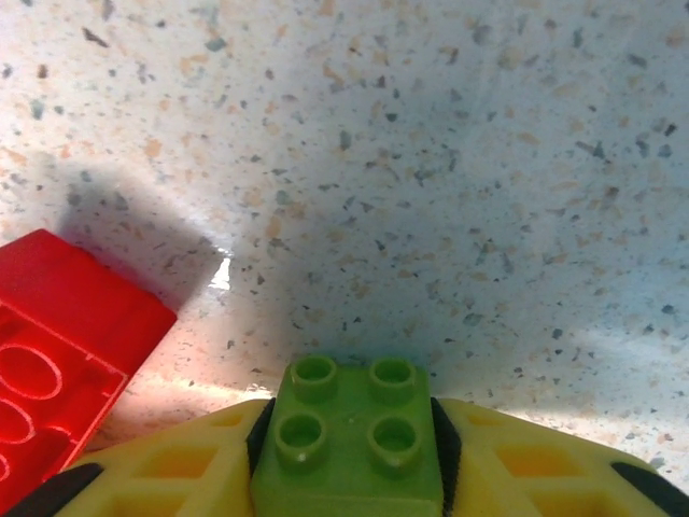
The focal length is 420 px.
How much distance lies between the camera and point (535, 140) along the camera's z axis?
2.80 inches

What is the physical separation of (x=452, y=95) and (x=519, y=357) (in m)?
0.06

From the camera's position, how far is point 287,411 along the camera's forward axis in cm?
8.2

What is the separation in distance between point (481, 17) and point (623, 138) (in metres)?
0.03

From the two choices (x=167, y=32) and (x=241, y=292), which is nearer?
(x=167, y=32)

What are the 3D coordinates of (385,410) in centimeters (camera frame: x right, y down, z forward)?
(0.8, 2.9, 8.2)

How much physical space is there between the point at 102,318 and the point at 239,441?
33 millimetres

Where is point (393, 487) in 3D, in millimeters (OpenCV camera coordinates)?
(8, 37, 70)

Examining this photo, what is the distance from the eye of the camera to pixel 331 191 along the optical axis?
0.256 feet

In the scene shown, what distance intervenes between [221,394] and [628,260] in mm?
93

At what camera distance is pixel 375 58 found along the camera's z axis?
6.8cm

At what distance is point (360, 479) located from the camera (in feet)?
0.23

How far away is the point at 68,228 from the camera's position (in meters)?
0.09

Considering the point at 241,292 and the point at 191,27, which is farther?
the point at 241,292

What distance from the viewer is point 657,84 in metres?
0.07

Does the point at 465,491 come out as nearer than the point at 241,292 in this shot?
Yes

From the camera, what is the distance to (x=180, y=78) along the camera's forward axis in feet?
0.23
